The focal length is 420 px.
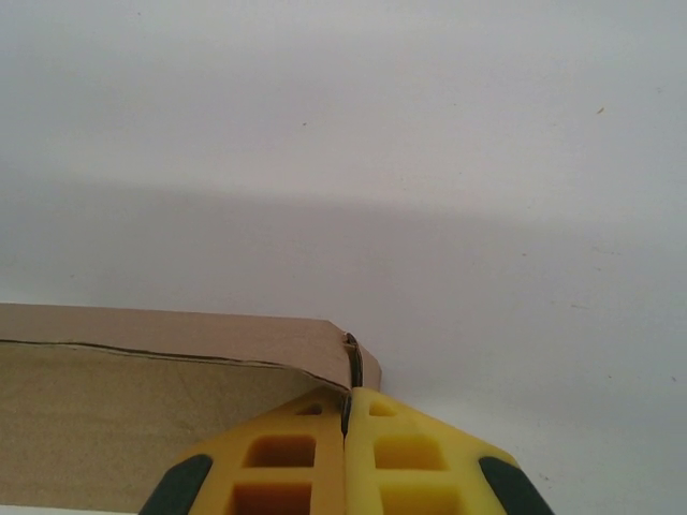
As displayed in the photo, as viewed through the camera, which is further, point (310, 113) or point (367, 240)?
point (310, 113)

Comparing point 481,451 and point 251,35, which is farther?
point 251,35

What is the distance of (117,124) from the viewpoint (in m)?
0.272

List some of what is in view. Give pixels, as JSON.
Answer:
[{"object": "paper box", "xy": [162, 376]}]

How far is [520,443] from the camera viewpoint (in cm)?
18.8

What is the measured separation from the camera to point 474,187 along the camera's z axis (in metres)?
0.232

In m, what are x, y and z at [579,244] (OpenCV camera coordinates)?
(0.120, -0.007, 0.215)

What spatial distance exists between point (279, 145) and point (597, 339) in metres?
0.201

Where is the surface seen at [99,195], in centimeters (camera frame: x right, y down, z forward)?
(-15.1, -3.7, 25.6)

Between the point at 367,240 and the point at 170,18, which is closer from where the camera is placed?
the point at 367,240

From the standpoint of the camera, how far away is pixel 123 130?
0.270 metres

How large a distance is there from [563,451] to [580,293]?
75 mm

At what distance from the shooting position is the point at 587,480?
0.592ft

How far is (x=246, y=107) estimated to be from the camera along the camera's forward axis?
10.47 inches

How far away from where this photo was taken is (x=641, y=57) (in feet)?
0.815

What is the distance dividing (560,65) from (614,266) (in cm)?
12.8

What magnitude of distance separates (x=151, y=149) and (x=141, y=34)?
10.1 cm

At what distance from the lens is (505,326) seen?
0.674ft
